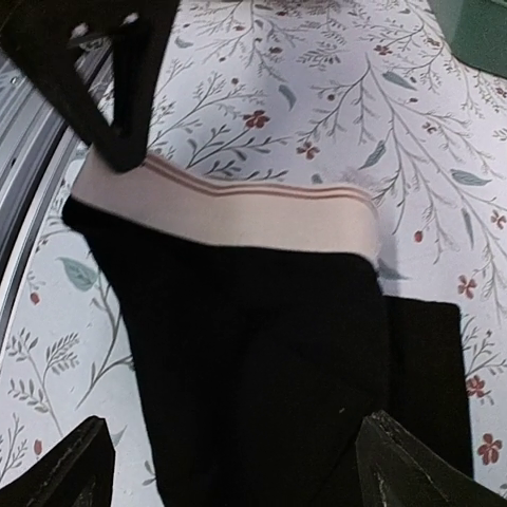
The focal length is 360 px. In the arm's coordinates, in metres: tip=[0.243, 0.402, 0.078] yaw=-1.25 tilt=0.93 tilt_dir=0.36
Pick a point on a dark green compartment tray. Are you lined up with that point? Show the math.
Dark green compartment tray: pixel (505, 39)
Going straight down, the gripper lands at: (243, 432)
Offset right in the image ≈ 0.261 m
Offset up in the image ≈ 0.280 m
Image right, in the arm's axes = (cos(yaw), sin(yaw)) = (cos(-1.25), sin(-1.25)) = (0.315, -0.949)
Image up, in the arm's axes = (-sin(yaw), cos(yaw)) = (0.949, 0.315)
Move = offset right × image right + offset up × image up = 0.261 × (0.315, -0.949) + 0.280 × (0.949, 0.315) = (0.348, -0.159) m
New position = tip + move = (0.243, 0.402) + (0.348, -0.159) = (0.591, 0.243) m
Distance to move = √(0.348² + (-0.159)²) = 0.383 m
Lined up (within 0.02 m)? 0.383 ≥ 0.02, so no
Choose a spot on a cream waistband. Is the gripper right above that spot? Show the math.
Cream waistband: pixel (157, 195)
Going straight down, the gripper lands at: (243, 432)
Offset right in the image ≈ -0.036 m
Offset up in the image ≈ 0.104 m
Image right, in the arm's axes = (cos(yaw), sin(yaw)) = (cos(-1.25), sin(-1.25)) = (0.315, -0.949)
Image up, in the arm's axes = (-sin(yaw), cos(yaw)) = (0.949, 0.315)
Move = offset right × image right + offset up × image up = -0.036 × (0.315, -0.949) + 0.104 × (0.949, 0.315) = (0.087, 0.067) m
New position = tip + move = (0.243, 0.402) + (0.087, 0.067) = (0.330, 0.469) m
Distance to move = √(0.087² + 0.067²) = 0.110 m
Lined up (within 0.02 m)? 0.110 ≥ 0.02, so no
